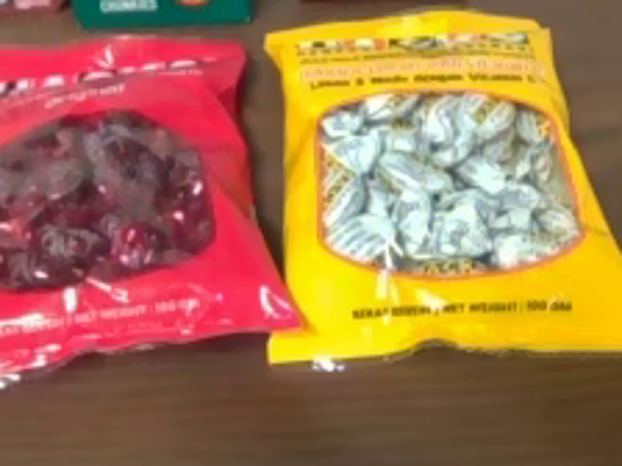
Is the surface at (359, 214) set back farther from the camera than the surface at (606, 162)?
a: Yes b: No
b
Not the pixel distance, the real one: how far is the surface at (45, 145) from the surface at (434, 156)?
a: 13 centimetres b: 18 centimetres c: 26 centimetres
a
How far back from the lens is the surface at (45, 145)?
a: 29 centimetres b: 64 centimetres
a
